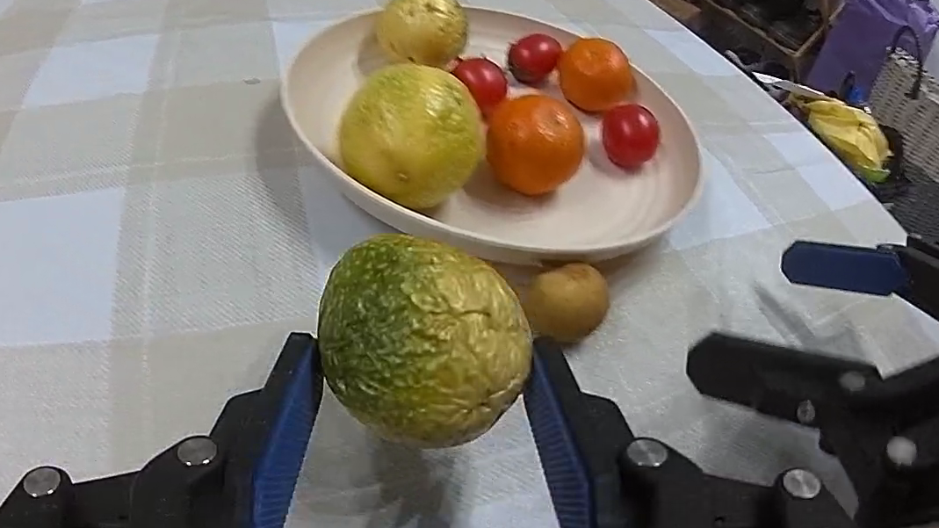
To fit around the green-yellow fruit @ (423, 332), the fingers should spread 1.8 in.
The plate has a depth from the camera of 9.0 in.
